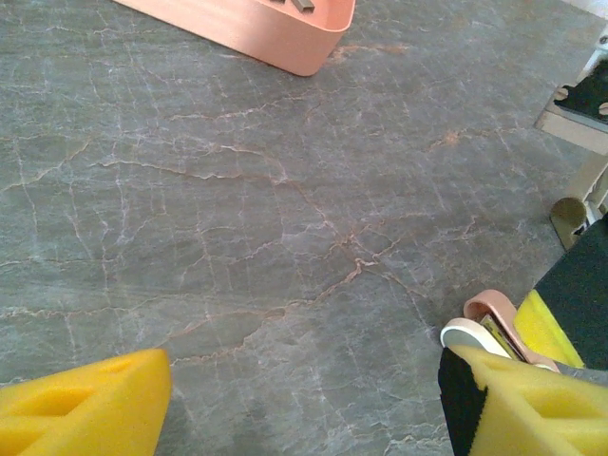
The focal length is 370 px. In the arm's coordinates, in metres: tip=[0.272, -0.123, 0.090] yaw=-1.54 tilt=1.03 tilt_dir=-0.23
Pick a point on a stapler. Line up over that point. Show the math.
Stapler: at (494, 318)
Spot straight below the gripper: (235, 399)
Gap right in the picture ≈ 0.133 m
Gap up in the picture ≈ 0.041 m
Picture right, in the arm's axes = (cos(yaw), sin(yaw)) = (cos(-1.54), sin(-1.54)) = (0.031, -1.000)
Picture up, in the arm's axes = (-sin(yaw), cos(yaw)) = (1.000, 0.031)
Move = gap right · picture right + gap up · picture up = 0.133 · (0.031, -1.000) + 0.041 · (1.000, 0.031) = (0.045, -0.132) m
New position = tip + move = (0.272, -0.123) + (0.045, -0.132) = (0.317, -0.255) m
Distance to move = √(0.045² + (-0.132)²) = 0.139 m
Already lined up (within 0.02 m)? 0.139 ≥ 0.02, so no
